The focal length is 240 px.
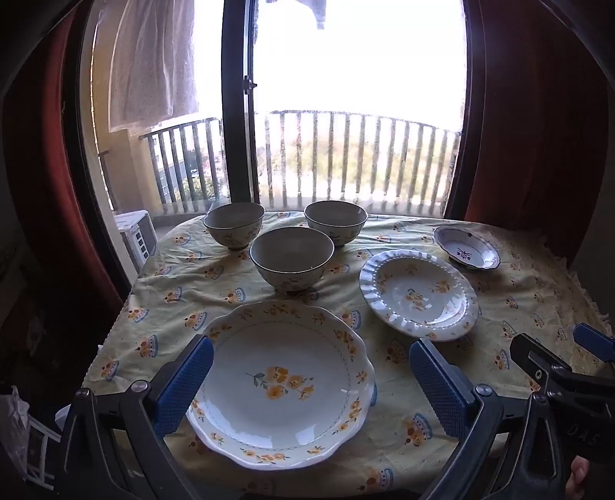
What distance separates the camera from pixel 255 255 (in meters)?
0.355

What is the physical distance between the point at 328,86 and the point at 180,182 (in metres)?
2.112

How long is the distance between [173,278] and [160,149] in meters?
2.280

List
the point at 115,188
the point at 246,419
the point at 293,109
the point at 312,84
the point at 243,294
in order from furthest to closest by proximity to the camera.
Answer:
the point at 115,188, the point at 293,109, the point at 312,84, the point at 243,294, the point at 246,419

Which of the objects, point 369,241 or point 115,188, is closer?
point 369,241

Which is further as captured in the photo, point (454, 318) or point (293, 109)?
point (293, 109)

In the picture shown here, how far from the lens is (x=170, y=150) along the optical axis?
1.868 metres

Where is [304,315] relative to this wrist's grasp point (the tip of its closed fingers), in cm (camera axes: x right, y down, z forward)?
(-0.7, 2.6, 17.8)

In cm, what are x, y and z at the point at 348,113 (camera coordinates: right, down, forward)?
(12.5, -49.6, 63.3)

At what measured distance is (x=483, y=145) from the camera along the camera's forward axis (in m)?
0.501

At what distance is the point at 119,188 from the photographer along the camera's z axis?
1.777m

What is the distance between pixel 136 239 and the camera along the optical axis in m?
1.250

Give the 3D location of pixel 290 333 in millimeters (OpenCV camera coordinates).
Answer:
(-26, 85, 304)

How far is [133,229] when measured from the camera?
3.949ft

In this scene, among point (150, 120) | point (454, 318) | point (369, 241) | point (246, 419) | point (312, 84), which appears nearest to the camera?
point (246, 419)

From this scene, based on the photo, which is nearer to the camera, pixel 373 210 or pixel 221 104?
pixel 221 104

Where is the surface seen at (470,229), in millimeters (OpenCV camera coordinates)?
(482, -120, 586)

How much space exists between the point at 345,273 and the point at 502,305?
327mm

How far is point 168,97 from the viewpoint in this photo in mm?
817

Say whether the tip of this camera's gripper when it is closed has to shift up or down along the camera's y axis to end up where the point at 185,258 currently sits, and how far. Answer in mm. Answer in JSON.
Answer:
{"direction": "up", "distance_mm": 56}

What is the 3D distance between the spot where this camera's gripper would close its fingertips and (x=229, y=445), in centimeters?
16.0

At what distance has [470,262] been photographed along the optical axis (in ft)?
1.466

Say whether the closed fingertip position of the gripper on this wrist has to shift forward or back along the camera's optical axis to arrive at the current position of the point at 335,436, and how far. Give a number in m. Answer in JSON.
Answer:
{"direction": "forward", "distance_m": 0.053}

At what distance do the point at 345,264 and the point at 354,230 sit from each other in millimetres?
64

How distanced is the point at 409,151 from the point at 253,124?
536 millimetres

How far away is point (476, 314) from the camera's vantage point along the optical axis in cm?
29.6

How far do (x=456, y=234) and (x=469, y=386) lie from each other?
1.853 feet
